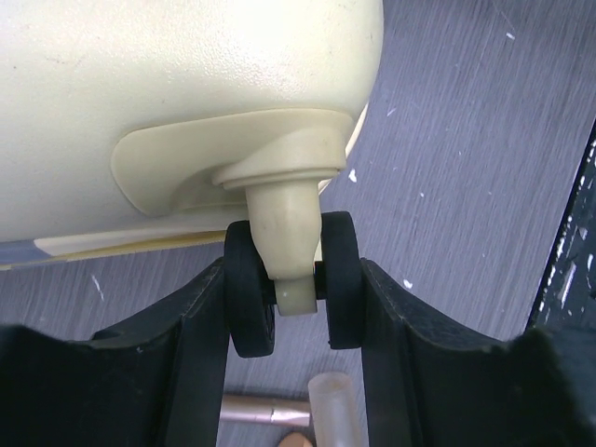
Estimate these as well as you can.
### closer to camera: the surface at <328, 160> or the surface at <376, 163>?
Comparing the surface at <328, 160> with the surface at <376, 163>, the nearer to the camera is the surface at <328, 160>.

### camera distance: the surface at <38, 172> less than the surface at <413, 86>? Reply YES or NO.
YES

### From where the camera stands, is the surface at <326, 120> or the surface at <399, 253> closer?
Of the surface at <399, 253> and the surface at <326, 120>, the one nearer the lens is the surface at <326, 120>.

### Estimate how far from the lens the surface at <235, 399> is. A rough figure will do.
Seen from the camera, the surface at <235, 399> lies at a depth of 31 cm.

